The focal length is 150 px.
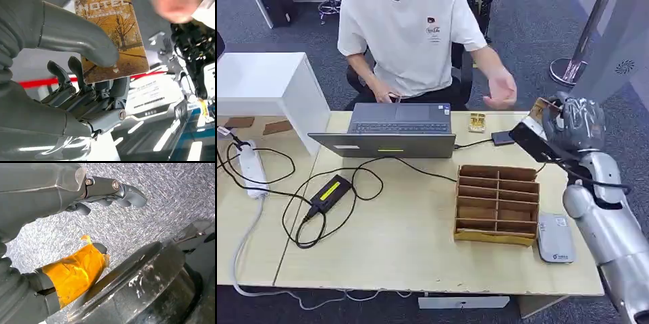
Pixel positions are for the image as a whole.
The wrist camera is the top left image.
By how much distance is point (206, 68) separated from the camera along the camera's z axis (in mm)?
1563

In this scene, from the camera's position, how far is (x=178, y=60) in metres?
1.709

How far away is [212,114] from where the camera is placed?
5.403 ft

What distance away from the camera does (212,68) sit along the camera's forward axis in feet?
5.089

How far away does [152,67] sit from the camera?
7.340m

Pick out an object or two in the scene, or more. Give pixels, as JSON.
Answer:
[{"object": "hotel key card", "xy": [114, 37]}]

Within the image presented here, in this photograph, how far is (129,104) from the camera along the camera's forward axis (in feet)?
27.250
